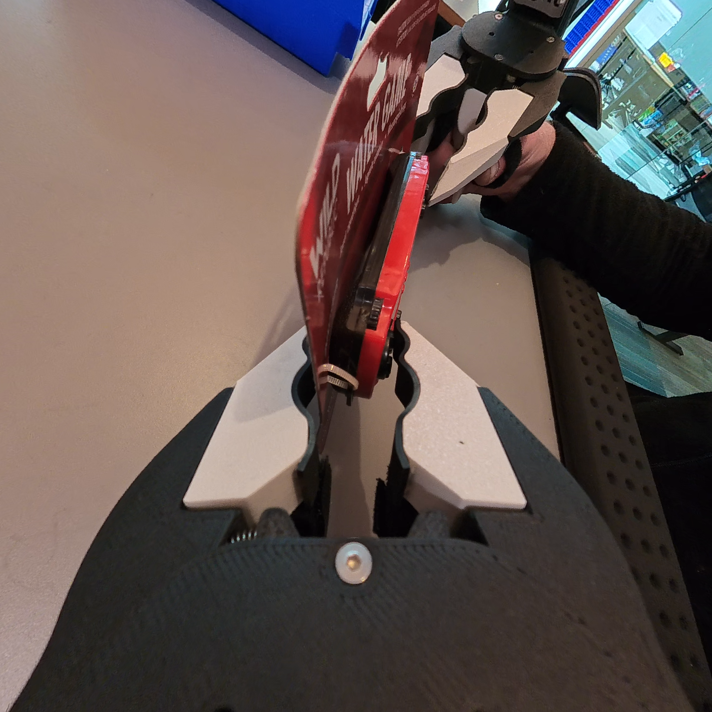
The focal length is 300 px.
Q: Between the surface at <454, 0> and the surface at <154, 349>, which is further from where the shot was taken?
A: surface at <454, 0>
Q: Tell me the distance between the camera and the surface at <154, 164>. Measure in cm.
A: 19.1
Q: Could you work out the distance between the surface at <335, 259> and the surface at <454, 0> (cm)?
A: 170.2
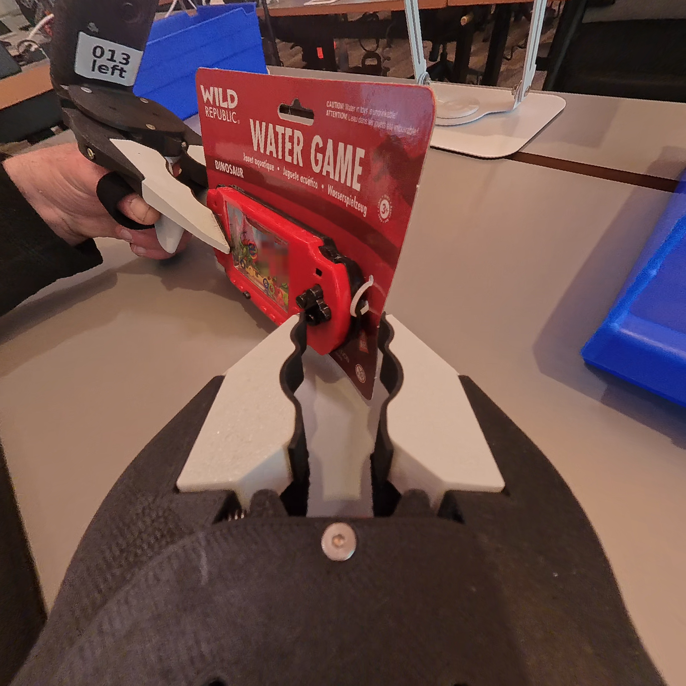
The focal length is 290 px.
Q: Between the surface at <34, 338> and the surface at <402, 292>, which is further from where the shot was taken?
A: surface at <34, 338>
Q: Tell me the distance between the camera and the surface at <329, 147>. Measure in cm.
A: 12.5
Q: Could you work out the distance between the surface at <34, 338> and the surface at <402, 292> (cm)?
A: 34.1
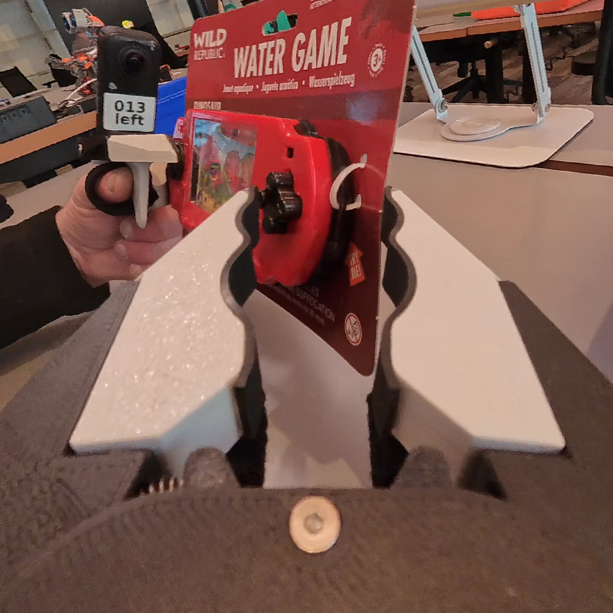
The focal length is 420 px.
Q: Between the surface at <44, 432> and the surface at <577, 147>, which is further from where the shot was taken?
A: surface at <577, 147>
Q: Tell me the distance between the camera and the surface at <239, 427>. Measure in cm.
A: 7.8
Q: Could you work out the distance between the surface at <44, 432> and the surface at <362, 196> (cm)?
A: 10.5
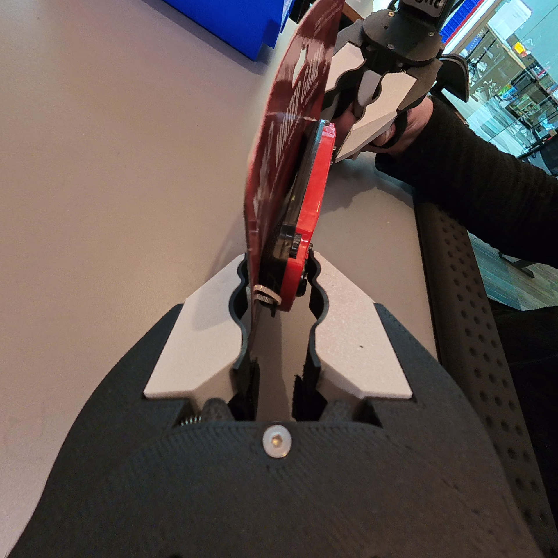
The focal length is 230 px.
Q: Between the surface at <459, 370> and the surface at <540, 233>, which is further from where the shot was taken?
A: surface at <540, 233>
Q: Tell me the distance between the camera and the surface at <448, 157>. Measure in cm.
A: 30.4
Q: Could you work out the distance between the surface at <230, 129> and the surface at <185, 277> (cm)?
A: 18.0
